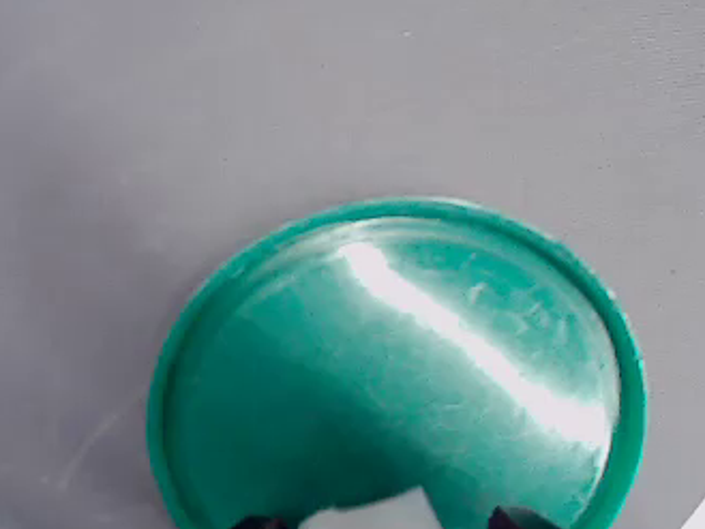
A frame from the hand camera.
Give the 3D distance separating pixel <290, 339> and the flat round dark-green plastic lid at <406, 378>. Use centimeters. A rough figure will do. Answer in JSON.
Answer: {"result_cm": 2}
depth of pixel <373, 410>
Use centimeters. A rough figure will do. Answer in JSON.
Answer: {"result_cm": 10}
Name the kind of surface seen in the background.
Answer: A plain grey surface
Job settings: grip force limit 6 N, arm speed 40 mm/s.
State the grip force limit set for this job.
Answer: 6 N
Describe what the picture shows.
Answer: A shiny green round object with a raised rim, like a lid or shallow dish, lies on a plain grey surface, with part of something white and dark at the bottom edge.
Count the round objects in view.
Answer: There is one round object.
